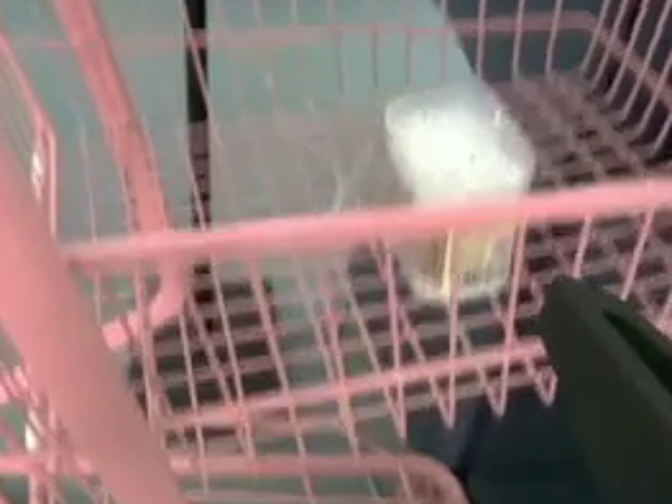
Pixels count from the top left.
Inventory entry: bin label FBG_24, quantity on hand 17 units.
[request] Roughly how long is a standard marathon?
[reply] A standard marathon is about 42.2 kilometres long.
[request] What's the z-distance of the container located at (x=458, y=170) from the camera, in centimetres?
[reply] 44.1 centimeters
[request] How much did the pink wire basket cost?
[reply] Can't tell from the photo.
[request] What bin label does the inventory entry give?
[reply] The inventory entry gives the bin label as FBG_24.
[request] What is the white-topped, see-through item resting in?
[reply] It is resting in a pink wire basket.
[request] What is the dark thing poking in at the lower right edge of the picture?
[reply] Probably the gripper's finger.
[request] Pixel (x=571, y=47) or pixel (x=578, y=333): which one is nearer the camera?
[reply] Pixel (x=578, y=333)
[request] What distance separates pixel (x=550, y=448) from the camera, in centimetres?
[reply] 88.7 centimeters
